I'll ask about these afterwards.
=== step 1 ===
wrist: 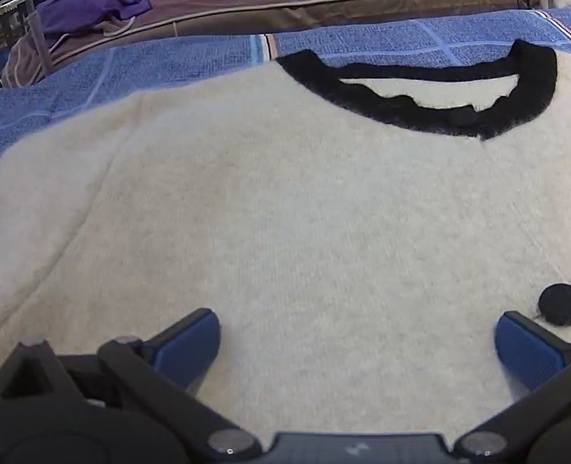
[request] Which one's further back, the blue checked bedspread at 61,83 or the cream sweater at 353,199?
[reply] blue checked bedspread
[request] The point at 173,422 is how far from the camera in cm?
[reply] 6.9
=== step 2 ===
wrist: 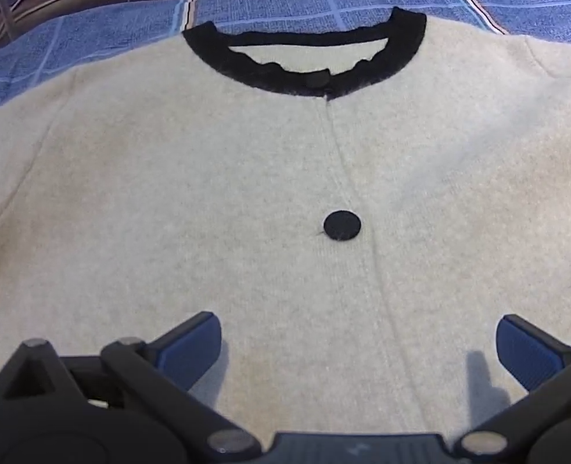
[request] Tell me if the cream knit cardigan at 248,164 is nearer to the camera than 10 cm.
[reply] no
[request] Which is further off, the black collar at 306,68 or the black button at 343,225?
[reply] black collar
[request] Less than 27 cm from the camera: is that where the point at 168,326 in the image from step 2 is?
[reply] yes
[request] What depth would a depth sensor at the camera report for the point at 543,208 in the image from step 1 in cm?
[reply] 16.6
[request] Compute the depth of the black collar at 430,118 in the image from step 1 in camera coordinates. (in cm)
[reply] 23.3
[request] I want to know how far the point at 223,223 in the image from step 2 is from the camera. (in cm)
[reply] 22.0
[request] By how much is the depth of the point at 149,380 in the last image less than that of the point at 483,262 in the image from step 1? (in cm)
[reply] 6.8
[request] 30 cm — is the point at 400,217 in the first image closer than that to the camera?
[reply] yes
